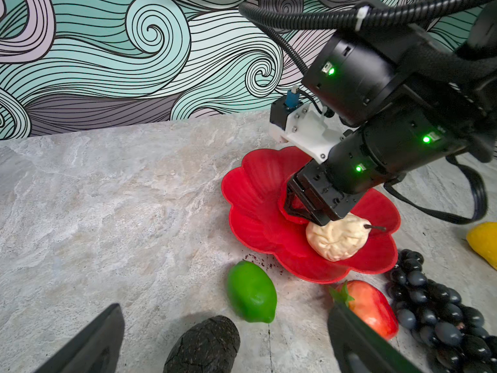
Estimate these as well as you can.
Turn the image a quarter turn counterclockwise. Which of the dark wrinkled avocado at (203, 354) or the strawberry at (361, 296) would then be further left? the strawberry
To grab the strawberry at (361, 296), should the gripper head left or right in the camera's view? right
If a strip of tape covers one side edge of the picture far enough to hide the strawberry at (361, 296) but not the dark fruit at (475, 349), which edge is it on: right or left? left
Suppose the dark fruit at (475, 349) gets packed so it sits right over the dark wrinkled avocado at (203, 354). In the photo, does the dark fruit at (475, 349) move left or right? left
